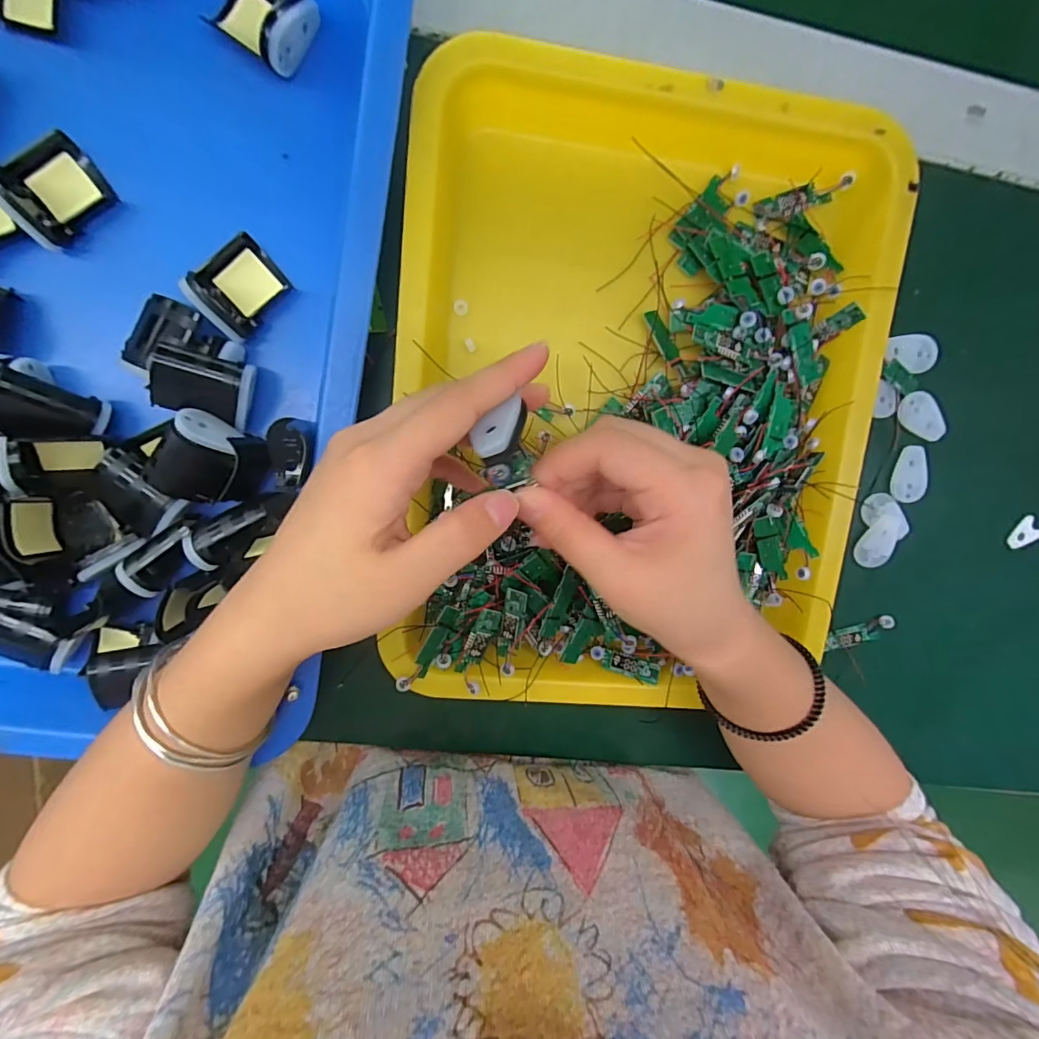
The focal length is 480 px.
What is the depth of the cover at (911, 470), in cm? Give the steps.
Endpoints: (909, 445), (909, 503)
Actual span ≈ 3.8 cm
Apparent span = 503 − 445 = 58 px
Depth = focal length × actual span / apparent span = 480 × 3.8 / 58 = 31.4 cm
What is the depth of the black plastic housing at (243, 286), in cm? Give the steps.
Endpoints: (205, 317), (270, 257)
Actual span ≈ 4.5 cm
Apparent span = √((270 − 205)² + (317 − 257)²) = 88 px
Depth = focal length × actual span / apparent span = 480 × 4.5 / 88 = 24.5 cm
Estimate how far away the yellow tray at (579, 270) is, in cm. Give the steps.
Endpoints: (647, 63), (647, 706)
Actual span ≈ 36.1 cm
Apparent span = 706 − 63 = 643 px
Depth = focal length × actual span / apparent span = 480 × 36.1 / 643 = 26.9 cm
